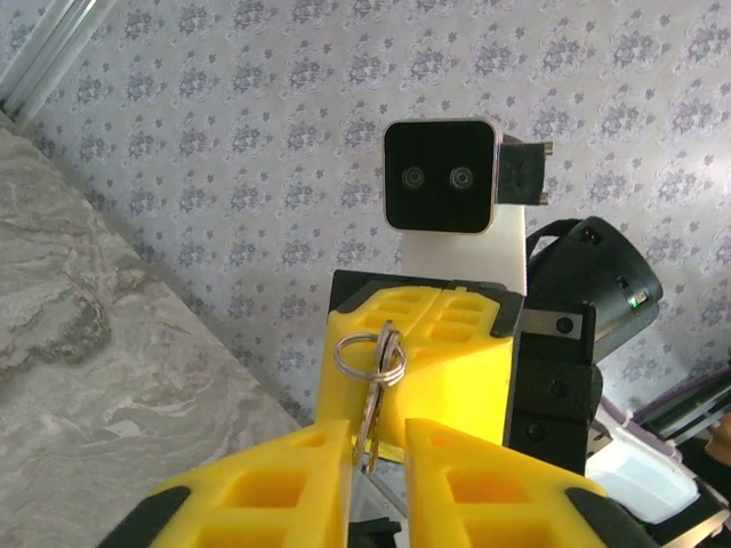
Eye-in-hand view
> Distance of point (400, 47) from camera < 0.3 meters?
no
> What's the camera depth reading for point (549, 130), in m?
The camera is 0.582 meters from point (549, 130).
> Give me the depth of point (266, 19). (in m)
Estimated at 0.616 meters.
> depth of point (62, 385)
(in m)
Its depth is about 0.430 meters.
